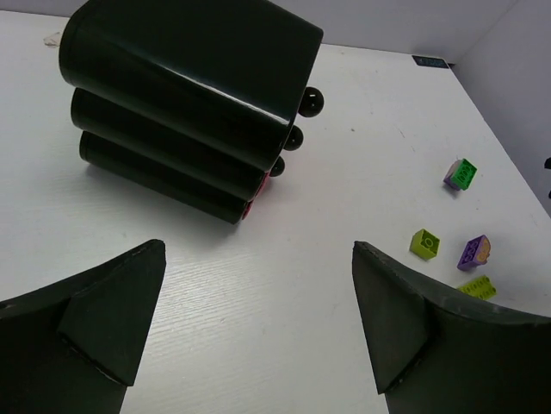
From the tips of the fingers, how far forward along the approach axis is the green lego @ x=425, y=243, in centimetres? approximately 19.6 cm
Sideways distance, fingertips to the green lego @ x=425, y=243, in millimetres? 235 mm right
